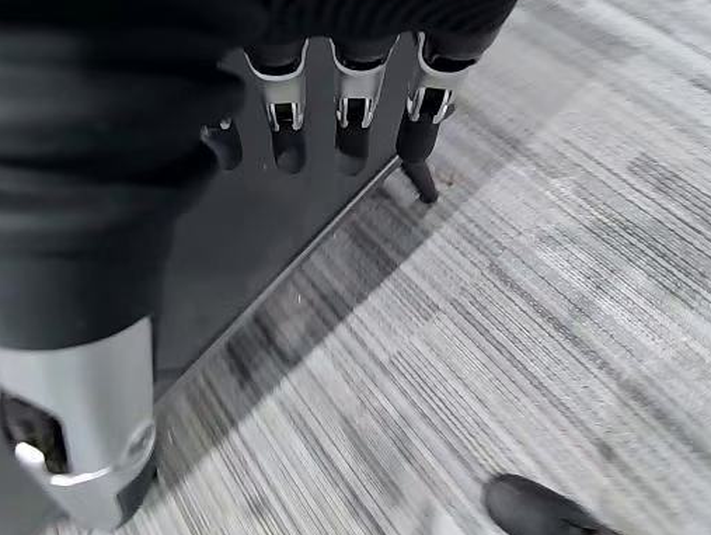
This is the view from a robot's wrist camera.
Calculate the distance from the surface at (302, 48) to the surface at (481, 497).
Answer:
24.5 inches
Need depth of the surface at (302, 48) from the camera.
Answer:
5.0 inches
How far away does the surface at (481, 497) sit from the point where this was shot?
Answer:
23.6 inches
From the camera's point of view, is the surface at (383, 528) or the surface at (352, 114) farther away?
Answer:
the surface at (383, 528)
